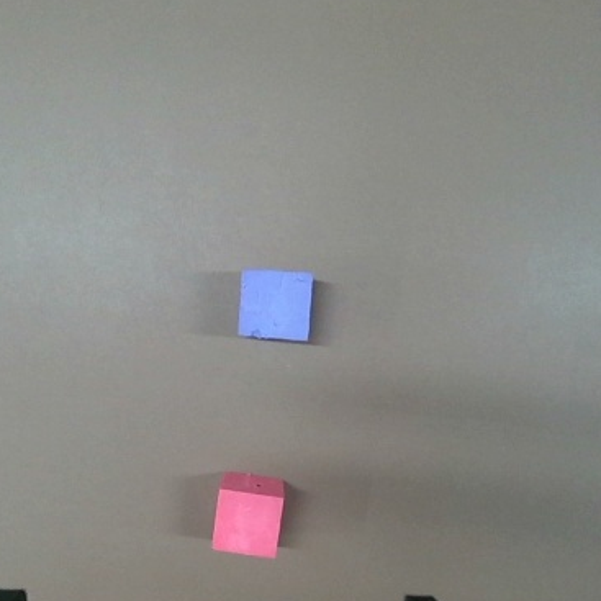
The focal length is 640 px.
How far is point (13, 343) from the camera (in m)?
0.622
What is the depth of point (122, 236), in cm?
60.6
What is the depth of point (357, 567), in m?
0.646
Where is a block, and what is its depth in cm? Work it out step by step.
Pixel: (248, 515)
Endpoints: (243, 554), (253, 475)
Apparent size = √((253 - 243)² + (554 - 475)²) = 80 px
True size ≈ 7.5 cm
Depth = focal length × true size / apparent size = 640 × 7.5 / 80 = 60.0 cm
